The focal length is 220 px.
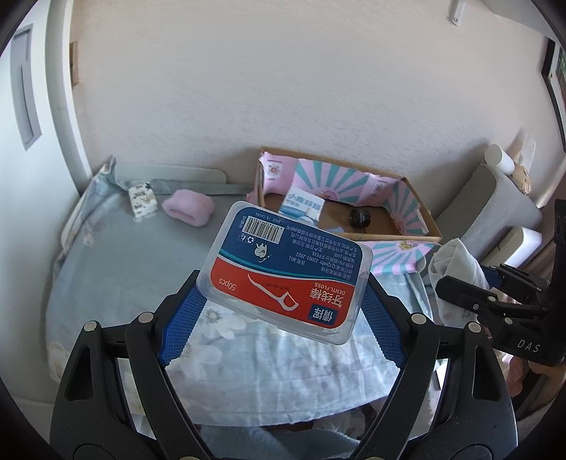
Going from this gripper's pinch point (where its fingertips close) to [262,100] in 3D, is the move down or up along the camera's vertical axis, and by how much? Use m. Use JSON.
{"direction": "up", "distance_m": 0.237}

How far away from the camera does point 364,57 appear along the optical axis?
0.228 meters

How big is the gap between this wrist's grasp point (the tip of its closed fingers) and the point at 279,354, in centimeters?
18.6

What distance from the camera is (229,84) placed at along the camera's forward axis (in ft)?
0.829

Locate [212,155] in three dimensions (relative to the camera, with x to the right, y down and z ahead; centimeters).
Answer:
(-11.8, -13.7, 34.3)

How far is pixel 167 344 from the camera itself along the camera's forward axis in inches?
2.56

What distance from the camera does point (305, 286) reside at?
9.4cm

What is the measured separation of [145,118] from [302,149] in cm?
27.4

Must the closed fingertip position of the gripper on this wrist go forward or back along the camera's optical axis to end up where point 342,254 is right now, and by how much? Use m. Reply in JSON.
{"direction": "back", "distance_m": 0.031}

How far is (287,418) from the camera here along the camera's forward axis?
20.6 centimetres

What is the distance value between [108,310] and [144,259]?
4.07 inches

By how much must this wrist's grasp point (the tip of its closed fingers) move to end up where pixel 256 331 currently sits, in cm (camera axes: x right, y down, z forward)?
(-3.3, 9.8, 14.9)

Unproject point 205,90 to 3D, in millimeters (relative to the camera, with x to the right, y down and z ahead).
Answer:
(-111, -213, 254)

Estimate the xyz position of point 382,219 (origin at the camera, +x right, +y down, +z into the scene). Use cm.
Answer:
(22.4, -3.6, 44.2)

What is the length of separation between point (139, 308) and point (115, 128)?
11.67 inches

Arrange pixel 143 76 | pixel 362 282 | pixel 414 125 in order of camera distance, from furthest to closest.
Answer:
pixel 414 125 → pixel 143 76 → pixel 362 282

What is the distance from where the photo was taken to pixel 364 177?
38.8cm

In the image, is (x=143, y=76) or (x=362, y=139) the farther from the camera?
(x=362, y=139)

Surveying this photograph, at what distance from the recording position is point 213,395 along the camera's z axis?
0.205 metres

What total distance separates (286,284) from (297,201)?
284 mm

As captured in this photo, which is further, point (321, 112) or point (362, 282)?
point (321, 112)

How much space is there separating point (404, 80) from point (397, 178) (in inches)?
8.09

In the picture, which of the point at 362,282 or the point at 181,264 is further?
the point at 181,264

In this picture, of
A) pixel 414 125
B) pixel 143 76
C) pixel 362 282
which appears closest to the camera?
pixel 362 282

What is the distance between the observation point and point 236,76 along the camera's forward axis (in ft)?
0.807

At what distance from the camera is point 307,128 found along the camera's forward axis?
1.063 ft

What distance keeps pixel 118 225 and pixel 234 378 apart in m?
0.317
